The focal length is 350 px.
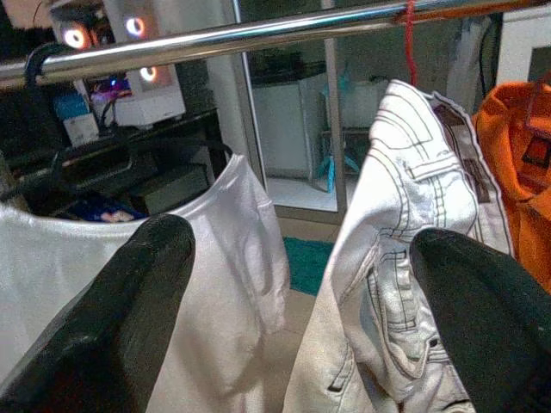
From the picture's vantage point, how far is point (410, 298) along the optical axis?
24.9 cm

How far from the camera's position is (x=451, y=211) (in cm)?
23.6

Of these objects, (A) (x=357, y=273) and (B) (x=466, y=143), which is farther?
(B) (x=466, y=143)

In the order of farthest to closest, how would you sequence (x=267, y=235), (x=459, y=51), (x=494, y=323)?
(x=459, y=51), (x=267, y=235), (x=494, y=323)

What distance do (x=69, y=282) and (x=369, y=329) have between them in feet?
0.81

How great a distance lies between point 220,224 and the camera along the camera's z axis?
0.41 m

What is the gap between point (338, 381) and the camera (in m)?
0.20

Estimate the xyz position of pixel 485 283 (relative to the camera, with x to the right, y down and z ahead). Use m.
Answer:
(0.044, 0.016, 0.072)

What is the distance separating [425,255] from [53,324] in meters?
0.09

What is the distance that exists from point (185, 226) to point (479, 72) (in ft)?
3.31

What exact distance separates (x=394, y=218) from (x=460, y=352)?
0.15 metres

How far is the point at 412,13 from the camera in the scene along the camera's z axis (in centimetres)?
24.2

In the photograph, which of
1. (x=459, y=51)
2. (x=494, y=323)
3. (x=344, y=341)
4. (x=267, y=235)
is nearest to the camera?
(x=494, y=323)

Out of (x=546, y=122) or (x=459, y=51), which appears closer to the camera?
(x=546, y=122)

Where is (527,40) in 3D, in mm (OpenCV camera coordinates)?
(565, -374, 773)

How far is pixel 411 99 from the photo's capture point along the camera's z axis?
246 millimetres

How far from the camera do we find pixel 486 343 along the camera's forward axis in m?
0.07

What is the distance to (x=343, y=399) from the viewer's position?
0.651ft

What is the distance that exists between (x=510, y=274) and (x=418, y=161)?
17.5 cm

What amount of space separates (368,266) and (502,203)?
19.6 centimetres

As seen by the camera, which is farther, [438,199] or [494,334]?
[438,199]

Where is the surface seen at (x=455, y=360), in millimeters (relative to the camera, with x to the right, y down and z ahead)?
(44, 38, 85)

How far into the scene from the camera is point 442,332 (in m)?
0.09
